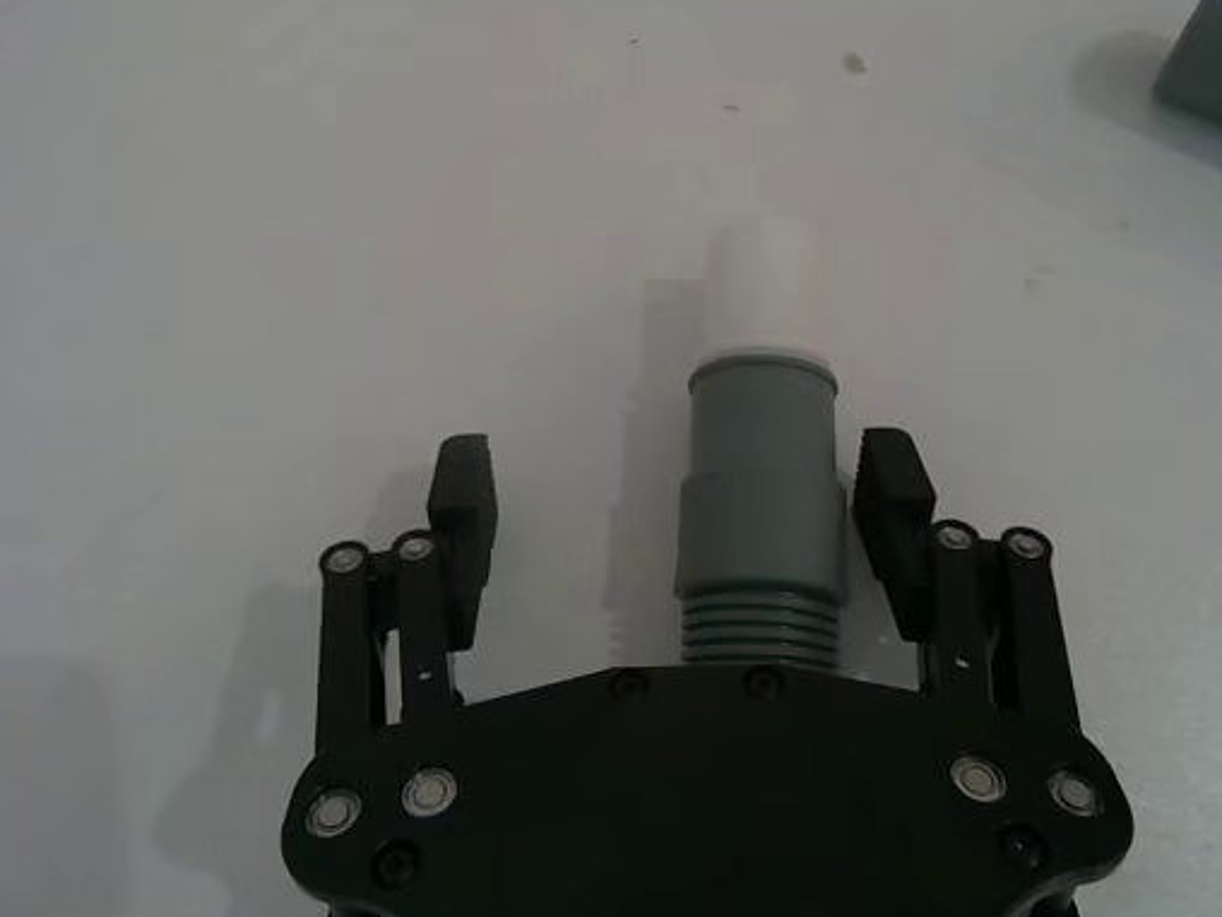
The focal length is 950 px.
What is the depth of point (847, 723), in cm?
10.2
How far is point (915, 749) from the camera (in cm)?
10.0
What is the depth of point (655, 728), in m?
0.102
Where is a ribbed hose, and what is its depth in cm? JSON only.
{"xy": [732, 626], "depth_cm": 13.9}
